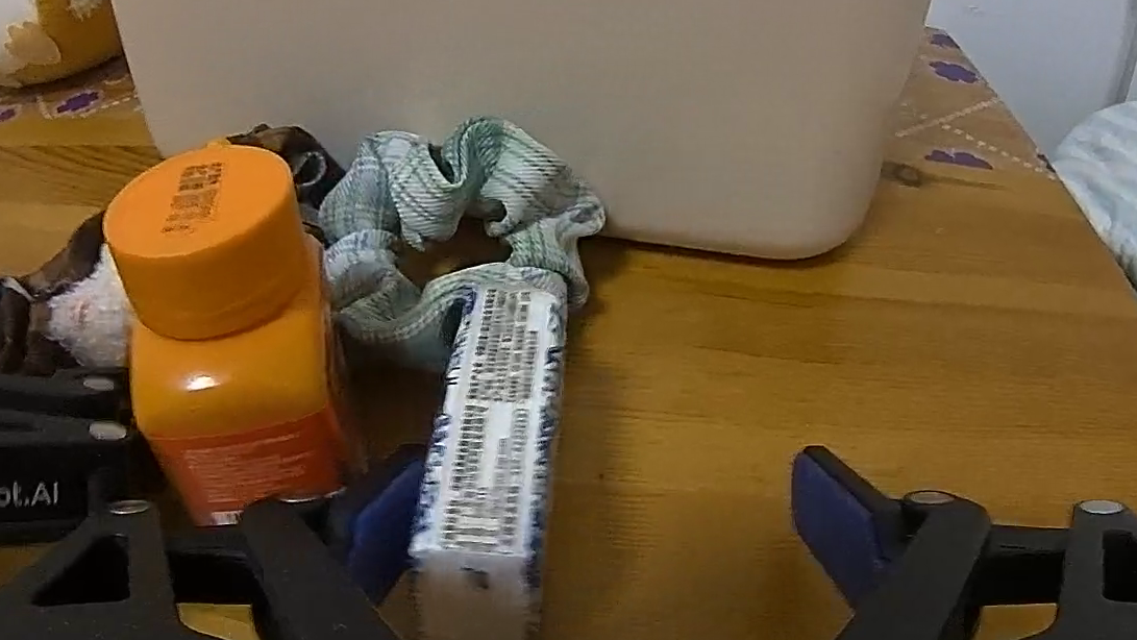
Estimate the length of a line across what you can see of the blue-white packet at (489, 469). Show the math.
True size ≈ 2.1 cm
Edge pixels: (426, 463), (551, 475)
Size in the image = sqrt((551 - 426)^2 + (475 - 463)^2) = 126 px
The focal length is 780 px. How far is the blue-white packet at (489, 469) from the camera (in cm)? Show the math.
Depth = focal length * true size / size in the image = 780 * 2.1 / 126 = 13.0 cm
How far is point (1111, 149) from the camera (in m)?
0.36
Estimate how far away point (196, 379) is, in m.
0.12
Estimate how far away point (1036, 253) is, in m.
0.27
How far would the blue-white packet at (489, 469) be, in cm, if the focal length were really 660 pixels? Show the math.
Depth = focal length * true size / size in the image = 660 * 2.1 / 126 = 11.0 cm
